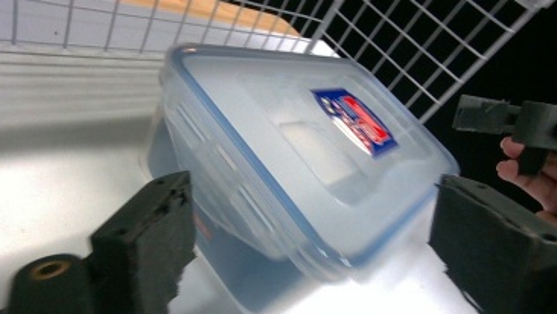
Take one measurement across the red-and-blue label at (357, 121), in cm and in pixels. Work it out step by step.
True span ≈ 5.2 cm
Edges: (326, 90), (386, 150)
Span in pixels = √((386 − 326)² + (150 − 90)²) = 85 px
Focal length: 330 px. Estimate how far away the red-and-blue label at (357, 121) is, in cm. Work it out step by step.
Distance from the camera = focal length × true span / span in pixels = 330 × 5.2 / 85 = 20.2 cm
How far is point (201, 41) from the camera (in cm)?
31.4
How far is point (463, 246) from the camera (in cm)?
9.1
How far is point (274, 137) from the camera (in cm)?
14.7
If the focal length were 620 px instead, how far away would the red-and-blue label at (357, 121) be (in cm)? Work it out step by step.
Distance from the camera = focal length × true span / span in pixels = 620 × 5.2 / 85 = 37.9 cm
